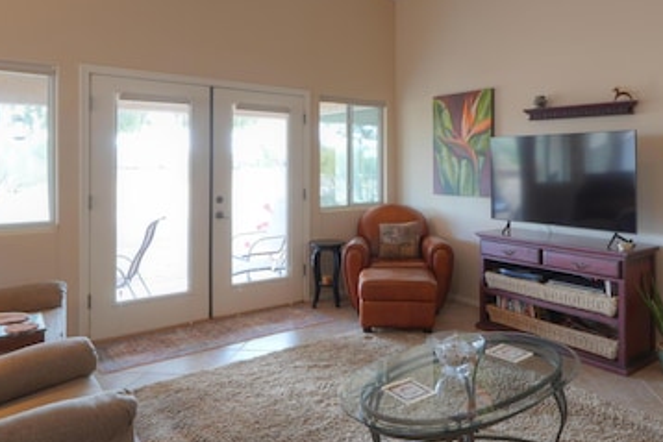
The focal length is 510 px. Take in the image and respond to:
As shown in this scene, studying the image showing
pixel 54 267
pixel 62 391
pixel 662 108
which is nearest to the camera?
pixel 62 391

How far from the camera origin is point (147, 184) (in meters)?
4.24

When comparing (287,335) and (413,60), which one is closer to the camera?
(287,335)

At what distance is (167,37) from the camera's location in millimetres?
4159

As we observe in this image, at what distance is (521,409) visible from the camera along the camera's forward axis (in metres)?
1.89

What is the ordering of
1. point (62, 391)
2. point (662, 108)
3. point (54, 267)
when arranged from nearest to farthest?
point (62, 391) < point (662, 108) < point (54, 267)

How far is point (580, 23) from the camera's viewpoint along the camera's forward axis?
352 cm

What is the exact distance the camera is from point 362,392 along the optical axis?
7.07ft

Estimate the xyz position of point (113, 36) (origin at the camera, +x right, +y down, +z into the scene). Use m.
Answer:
(-1.62, -1.42, 3.96)

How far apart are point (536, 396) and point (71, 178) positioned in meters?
3.45

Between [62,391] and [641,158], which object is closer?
[62,391]

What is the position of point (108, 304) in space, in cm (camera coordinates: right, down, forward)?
(-165, 60, 418)

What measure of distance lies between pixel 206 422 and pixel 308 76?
3.17 metres

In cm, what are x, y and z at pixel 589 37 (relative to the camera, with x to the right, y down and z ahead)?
(193, -137, 347)

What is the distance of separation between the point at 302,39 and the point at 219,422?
3.39 metres

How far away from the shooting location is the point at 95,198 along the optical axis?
405 centimetres

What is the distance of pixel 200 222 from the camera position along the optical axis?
447 cm

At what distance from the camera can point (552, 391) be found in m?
2.02

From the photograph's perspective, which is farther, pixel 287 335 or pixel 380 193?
pixel 380 193

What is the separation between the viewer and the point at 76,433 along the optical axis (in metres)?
1.57

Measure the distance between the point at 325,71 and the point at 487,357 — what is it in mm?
3393

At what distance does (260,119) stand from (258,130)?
0.34 feet

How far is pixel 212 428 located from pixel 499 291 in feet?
7.27
